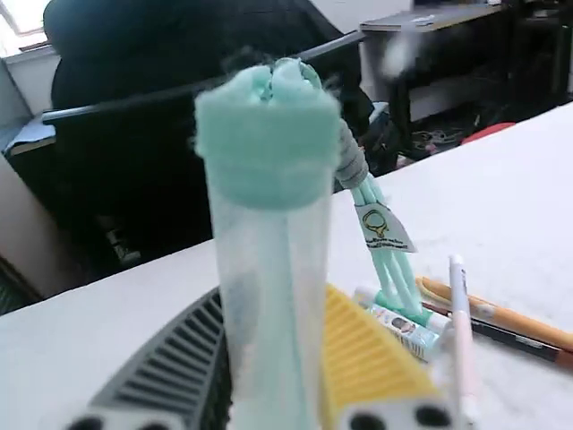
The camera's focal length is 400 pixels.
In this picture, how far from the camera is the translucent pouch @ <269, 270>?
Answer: It's roughly 9.3 cm from the lens.
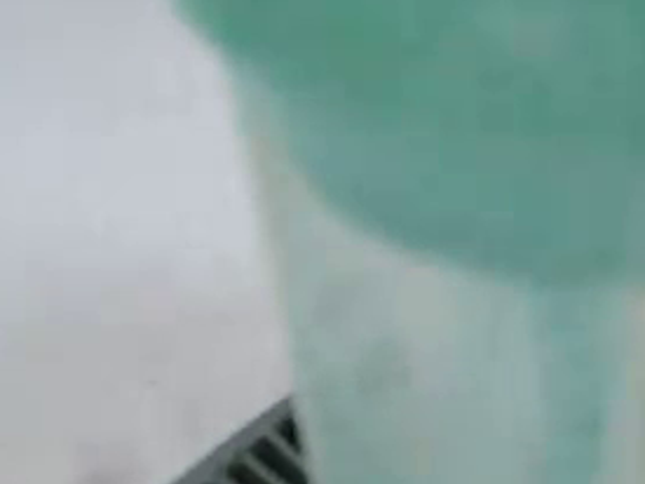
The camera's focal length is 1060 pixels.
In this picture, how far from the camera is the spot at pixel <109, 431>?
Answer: It's roughly 27.8 cm from the lens.
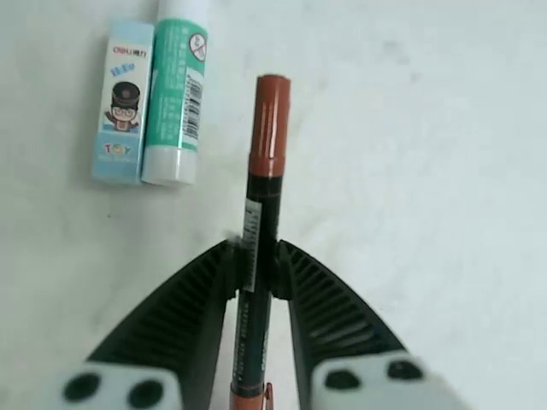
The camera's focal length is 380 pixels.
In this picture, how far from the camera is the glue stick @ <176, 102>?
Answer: It's roughly 14.4 cm from the lens.
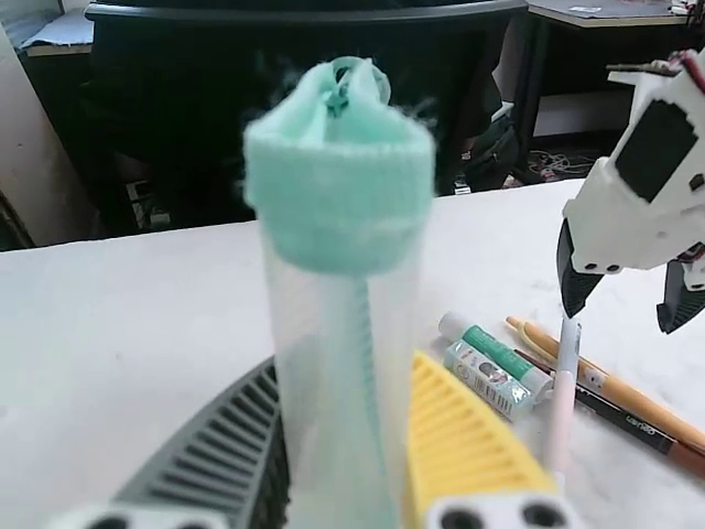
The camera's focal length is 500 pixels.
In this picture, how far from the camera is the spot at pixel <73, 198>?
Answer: It's roughly 124.6 cm from the lens.
